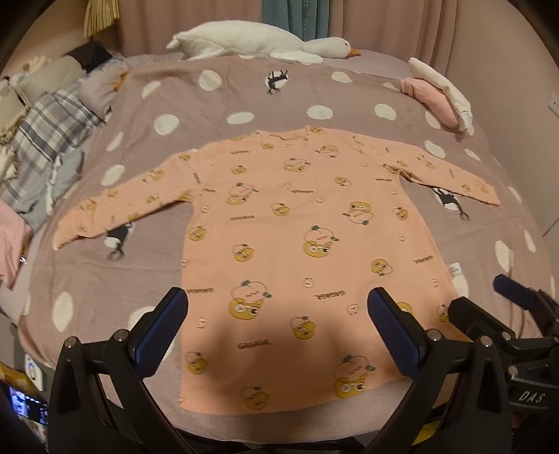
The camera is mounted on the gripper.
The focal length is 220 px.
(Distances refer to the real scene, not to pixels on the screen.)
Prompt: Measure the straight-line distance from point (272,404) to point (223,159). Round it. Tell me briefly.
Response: About 36 centimetres.

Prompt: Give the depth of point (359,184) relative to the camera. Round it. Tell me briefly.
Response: About 33 centimetres from the camera.

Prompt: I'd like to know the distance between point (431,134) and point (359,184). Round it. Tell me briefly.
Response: Best guess: 37 centimetres.

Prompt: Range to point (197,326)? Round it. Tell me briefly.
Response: Somewhere near 20 centimetres.

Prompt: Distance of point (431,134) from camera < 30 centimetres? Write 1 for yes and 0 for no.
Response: 0

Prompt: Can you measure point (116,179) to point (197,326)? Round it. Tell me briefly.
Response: 37 centimetres

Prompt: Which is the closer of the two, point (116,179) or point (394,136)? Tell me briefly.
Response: It's point (116,179).

